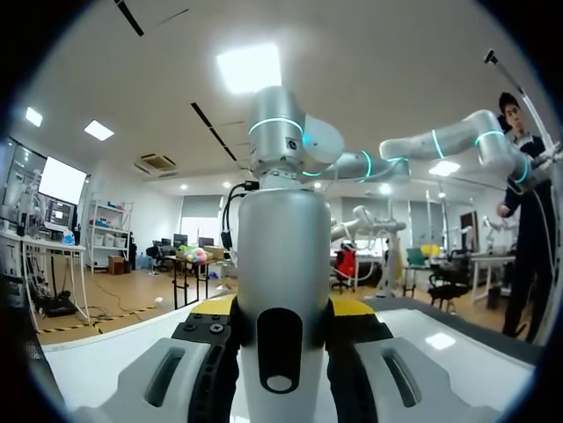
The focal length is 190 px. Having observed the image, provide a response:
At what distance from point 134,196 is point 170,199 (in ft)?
4.519

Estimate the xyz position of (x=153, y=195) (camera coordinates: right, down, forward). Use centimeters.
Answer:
(-377.7, -65.9, 431.1)

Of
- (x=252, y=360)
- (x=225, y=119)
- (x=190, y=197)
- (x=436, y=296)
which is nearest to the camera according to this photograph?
(x=252, y=360)

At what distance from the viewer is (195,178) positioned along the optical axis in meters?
4.128

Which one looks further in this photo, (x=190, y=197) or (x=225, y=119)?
(x=190, y=197)

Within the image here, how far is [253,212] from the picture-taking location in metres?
0.088

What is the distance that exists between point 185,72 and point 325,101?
1.710 meters

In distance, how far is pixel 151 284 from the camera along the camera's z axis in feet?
9.102

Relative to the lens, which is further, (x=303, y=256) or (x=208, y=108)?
(x=208, y=108)

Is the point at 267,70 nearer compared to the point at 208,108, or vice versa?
the point at 267,70

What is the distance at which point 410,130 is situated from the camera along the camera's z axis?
2142mm

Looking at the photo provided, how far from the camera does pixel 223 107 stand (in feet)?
6.660

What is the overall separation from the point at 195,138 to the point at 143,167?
2083mm

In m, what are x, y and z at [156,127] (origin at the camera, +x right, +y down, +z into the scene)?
(-2.073, -1.452, 2.175)

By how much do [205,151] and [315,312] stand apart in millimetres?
3629

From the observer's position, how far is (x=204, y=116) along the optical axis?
216.6 centimetres

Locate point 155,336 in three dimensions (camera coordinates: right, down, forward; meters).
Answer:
(-0.213, 0.192, 0.201)

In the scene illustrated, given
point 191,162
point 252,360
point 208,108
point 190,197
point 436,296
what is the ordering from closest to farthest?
1. point 252,360
2. point 436,296
3. point 208,108
4. point 191,162
5. point 190,197

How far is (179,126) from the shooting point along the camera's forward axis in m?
2.281

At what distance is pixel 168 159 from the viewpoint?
128.54 inches

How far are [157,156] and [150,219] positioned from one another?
2099 millimetres

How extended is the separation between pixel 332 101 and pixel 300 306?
2.433 metres

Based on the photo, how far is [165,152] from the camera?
2.939 metres
